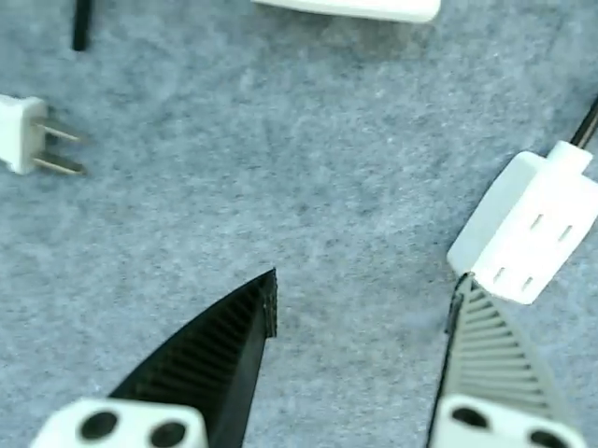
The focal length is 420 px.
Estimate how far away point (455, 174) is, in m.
0.147
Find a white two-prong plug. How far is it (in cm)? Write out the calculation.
Pixel: (25, 125)
Endpoints: (42, 100), (42, 165)
Apparent size = 165 − 100 = 65 px
True size ≈ 2.2 cm
Depth = focal length × true size / apparent size = 420 × 2.2 / 65 = 14.2 cm
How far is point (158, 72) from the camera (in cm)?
12.8
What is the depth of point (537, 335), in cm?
18.8
